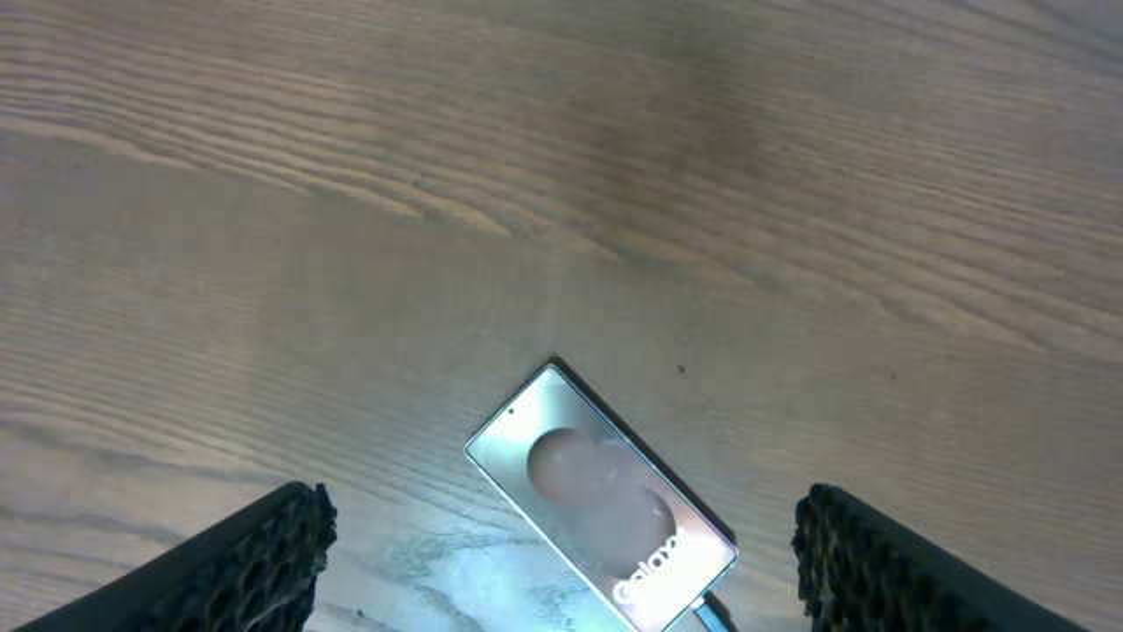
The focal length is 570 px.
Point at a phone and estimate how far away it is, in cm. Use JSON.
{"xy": [564, 459], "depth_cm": 34.9}
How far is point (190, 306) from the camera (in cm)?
36.9
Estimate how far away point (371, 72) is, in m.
0.382
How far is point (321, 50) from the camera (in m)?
0.385
